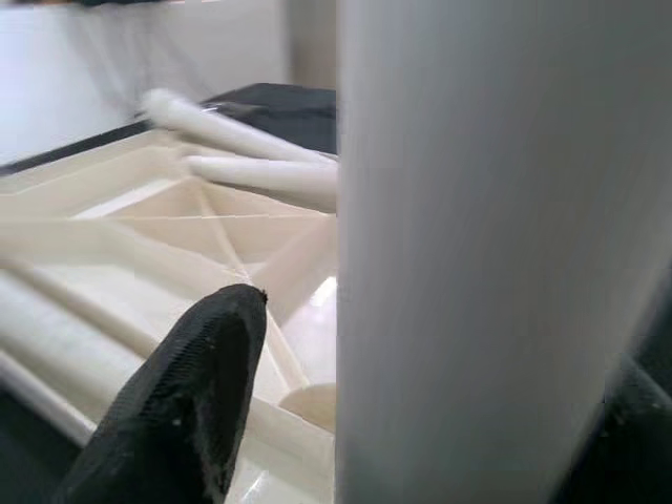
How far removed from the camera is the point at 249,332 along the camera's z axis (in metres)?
0.09

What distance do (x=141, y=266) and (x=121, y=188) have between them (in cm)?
18.8

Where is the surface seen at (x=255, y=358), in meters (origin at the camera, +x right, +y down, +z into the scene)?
(-0.016, 0.023, 0.090)

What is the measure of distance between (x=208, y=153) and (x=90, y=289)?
247 mm

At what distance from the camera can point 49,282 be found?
27.4 centimetres

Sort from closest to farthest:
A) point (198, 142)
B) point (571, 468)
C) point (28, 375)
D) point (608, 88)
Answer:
point (608, 88) → point (571, 468) → point (28, 375) → point (198, 142)

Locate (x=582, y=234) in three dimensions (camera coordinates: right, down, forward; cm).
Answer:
(2.7, -0.1, 4.6)

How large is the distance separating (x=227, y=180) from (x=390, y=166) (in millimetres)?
396

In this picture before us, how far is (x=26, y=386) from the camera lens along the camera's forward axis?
0.710 feet

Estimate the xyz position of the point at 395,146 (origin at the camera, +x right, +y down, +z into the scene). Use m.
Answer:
(0.007, -0.012, 0.049)

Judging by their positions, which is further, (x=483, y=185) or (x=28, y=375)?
(x=28, y=375)

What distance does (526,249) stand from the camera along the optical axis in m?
0.05

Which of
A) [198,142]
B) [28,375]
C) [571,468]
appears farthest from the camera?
[198,142]

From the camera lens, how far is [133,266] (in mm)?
331

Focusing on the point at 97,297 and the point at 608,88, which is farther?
the point at 97,297

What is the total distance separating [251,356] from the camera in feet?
0.28

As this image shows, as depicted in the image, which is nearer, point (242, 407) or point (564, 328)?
point (564, 328)

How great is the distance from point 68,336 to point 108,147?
350mm

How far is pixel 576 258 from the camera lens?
4.8 centimetres

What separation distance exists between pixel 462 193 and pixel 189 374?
0.05 m

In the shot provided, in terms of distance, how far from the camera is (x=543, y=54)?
0.04m

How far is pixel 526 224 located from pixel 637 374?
3.7 cm

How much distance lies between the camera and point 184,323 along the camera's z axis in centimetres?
7.6
